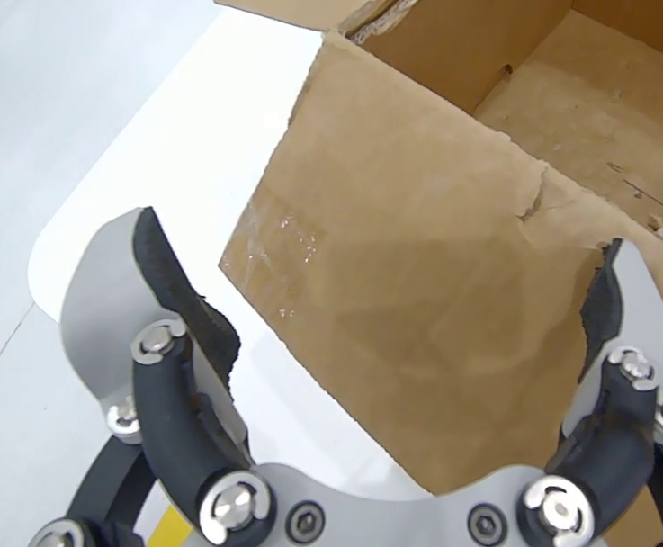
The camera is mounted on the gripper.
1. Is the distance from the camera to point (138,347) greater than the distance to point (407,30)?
Nope
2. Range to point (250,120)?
Around 0.350 m
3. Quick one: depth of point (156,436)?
Around 0.073 m
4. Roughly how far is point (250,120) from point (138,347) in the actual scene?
Around 0.304 m
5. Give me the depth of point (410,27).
Around 0.183 m
